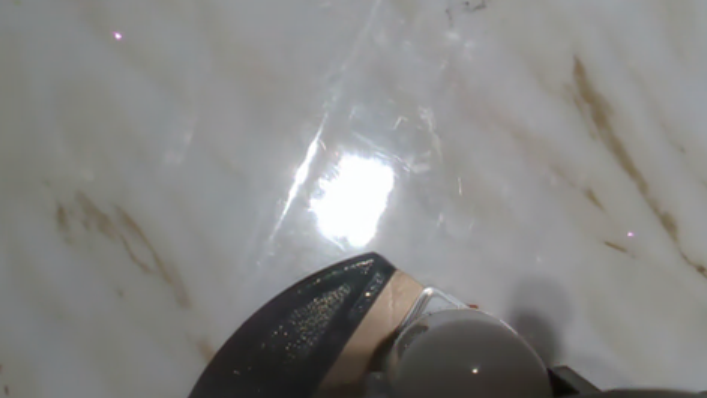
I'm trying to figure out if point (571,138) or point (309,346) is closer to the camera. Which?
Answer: point (309,346)
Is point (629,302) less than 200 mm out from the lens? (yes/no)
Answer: no
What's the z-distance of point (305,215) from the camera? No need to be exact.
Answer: 313 mm
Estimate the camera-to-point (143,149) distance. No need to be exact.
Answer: 312 mm
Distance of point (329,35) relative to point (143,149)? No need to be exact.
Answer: 101 mm
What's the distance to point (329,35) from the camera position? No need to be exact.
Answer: 322 mm
